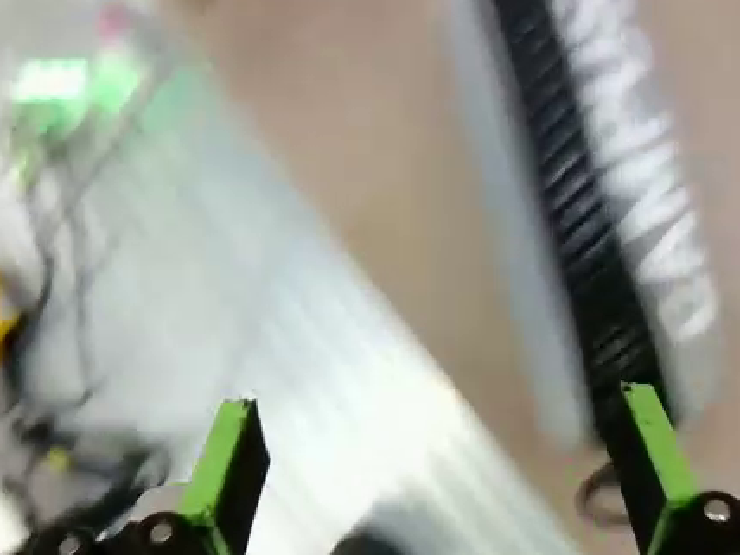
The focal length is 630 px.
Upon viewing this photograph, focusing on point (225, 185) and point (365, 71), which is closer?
point (365, 71)

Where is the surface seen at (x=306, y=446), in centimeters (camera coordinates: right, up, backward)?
(-5.4, -14.4, -52.2)

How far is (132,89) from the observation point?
1.748ft

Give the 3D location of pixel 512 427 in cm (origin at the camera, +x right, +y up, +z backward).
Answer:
(7.3, -7.8, -31.3)

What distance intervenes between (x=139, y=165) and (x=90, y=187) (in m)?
0.07

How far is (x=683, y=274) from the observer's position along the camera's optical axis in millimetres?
238

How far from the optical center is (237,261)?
0.52 m

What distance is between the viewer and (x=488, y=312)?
30.8 centimetres

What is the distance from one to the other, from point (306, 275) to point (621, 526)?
0.30 metres

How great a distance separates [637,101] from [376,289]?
0.16 meters

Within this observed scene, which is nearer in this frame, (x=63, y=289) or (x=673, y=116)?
(x=673, y=116)

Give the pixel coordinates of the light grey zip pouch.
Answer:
(607, 153)

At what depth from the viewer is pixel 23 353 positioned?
25.64 inches

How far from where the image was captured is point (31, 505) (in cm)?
62.4

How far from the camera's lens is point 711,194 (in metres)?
0.26

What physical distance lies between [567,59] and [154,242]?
0.45m

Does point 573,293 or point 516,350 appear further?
point 516,350

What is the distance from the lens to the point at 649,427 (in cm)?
11.4
